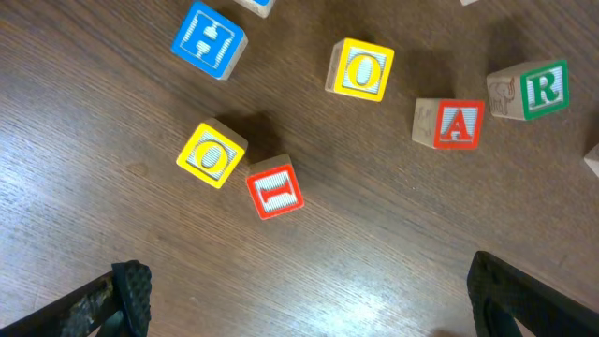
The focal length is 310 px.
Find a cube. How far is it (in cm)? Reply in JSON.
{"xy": [212, 153], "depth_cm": 18.0}
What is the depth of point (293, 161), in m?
0.22
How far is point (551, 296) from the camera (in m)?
0.06
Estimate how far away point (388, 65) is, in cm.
17.5
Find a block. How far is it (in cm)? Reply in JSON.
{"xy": [360, 59], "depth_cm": 17.3}
